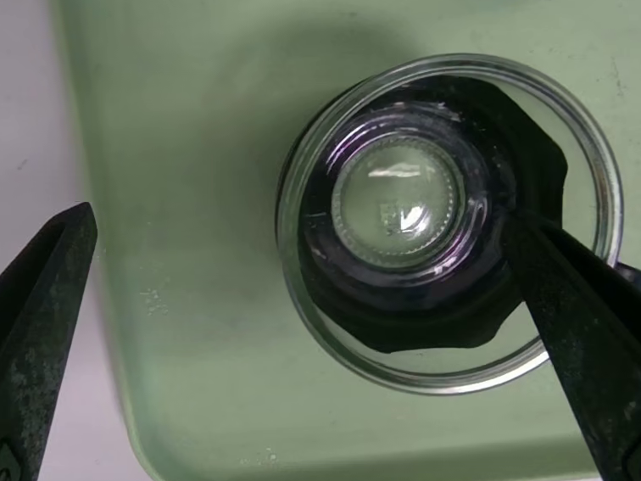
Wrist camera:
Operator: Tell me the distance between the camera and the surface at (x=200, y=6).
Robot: 15.2 cm
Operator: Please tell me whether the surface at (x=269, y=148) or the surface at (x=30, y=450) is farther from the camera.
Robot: the surface at (x=269, y=148)
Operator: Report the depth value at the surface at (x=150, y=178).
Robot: 16.1 cm
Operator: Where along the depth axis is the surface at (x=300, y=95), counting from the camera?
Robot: 16.1 cm
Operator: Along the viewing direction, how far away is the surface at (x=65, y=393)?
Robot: 17.5 cm
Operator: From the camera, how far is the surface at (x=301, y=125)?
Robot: 16.3 cm
